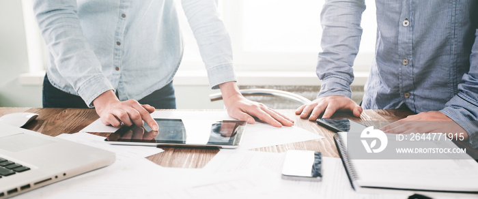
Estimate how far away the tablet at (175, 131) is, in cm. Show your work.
Edge pixels: (114, 131), (243, 134)
True size parallel to the image plane: about 29.5 cm
Size in pixels = sqrt((243 - 114)^2 + (134 - 131)^2) = 129 px
Focal length: about 320 px
Depth = focal length * true size / size in pixels = 320 * 29.5 / 129 = 73.2 cm
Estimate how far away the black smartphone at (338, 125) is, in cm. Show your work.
Edge pixels: (320, 125), (365, 125)
True size parallel to the image plane: about 11.8 cm
Size in pixels = 365 - 320 = 45 px
Depth = focal length * true size / size in pixels = 320 * 11.8 / 45 = 83.9 cm
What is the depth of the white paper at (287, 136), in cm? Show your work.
Edge pixels: (239, 148), (323, 136)
True size parallel to the image plane: about 20.2 cm
Size in pixels = sqrt((323 - 239)^2 + (148 - 136)^2) = 85 px
Depth = focal length * true size / size in pixels = 320 * 20.2 / 85 = 76.0 cm
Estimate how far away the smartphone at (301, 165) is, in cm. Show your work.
Edge pixels: (282, 165), (322, 165)
True size parallel to the image plane: about 6.9 cm
Size in pixels = 322 - 282 = 40 px
Depth = focal length * true size / size in pixels = 320 * 6.9 / 40 = 55.2 cm
